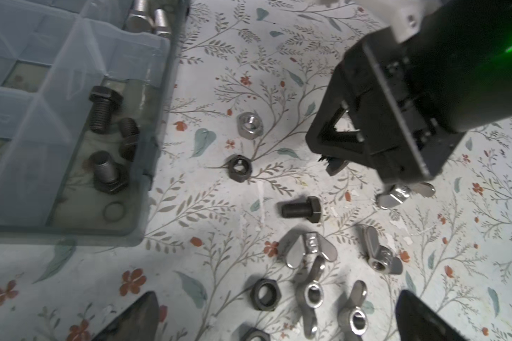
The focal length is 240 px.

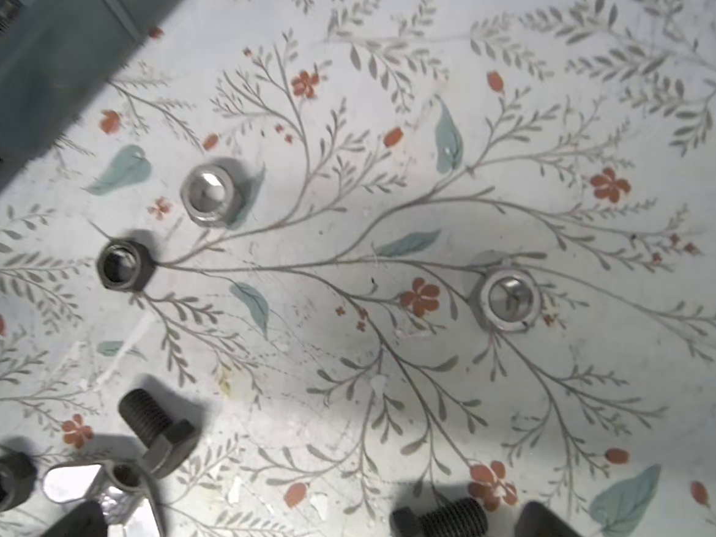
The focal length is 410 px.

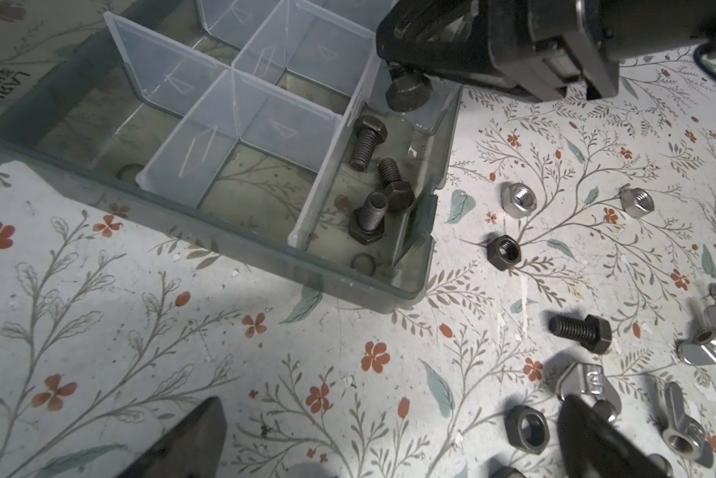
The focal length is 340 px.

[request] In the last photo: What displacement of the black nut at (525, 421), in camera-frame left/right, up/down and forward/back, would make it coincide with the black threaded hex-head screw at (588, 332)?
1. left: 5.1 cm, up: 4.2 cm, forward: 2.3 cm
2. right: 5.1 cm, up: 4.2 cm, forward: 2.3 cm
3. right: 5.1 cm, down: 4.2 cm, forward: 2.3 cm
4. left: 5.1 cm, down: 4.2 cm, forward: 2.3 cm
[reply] 2.
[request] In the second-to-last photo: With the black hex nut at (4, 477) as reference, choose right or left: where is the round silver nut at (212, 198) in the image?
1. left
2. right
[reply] 2.
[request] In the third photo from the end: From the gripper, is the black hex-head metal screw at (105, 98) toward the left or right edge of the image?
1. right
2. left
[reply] 2.
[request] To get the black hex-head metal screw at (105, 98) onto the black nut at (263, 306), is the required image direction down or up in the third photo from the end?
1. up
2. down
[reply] 2.
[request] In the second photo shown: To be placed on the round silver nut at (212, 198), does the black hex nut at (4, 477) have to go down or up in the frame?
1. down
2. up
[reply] 2.
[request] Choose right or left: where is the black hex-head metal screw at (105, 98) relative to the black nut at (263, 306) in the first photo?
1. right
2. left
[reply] 2.
